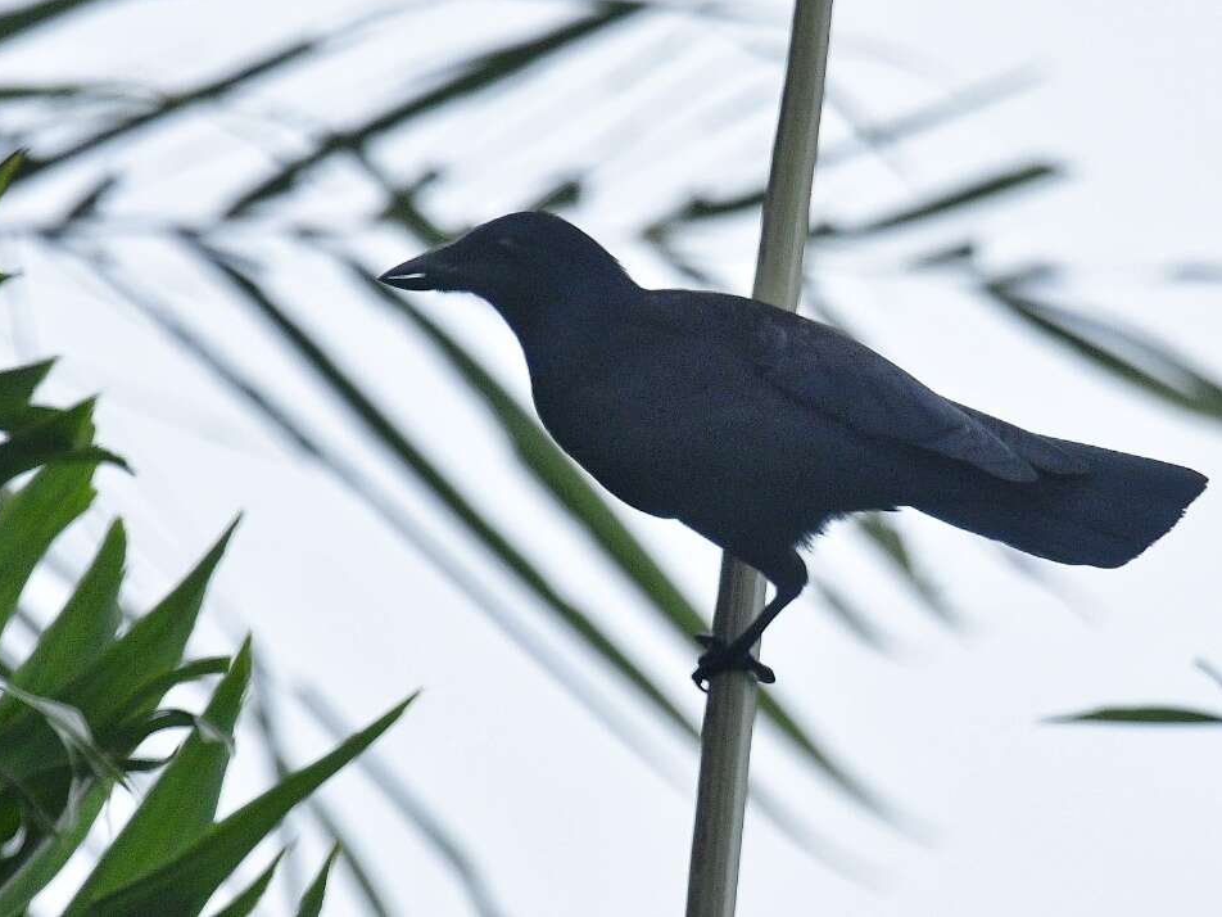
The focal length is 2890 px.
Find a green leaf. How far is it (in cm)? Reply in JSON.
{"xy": [440, 95], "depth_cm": 124.4}
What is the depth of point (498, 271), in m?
1.191
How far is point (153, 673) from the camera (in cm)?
89.4
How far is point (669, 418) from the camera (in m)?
1.111
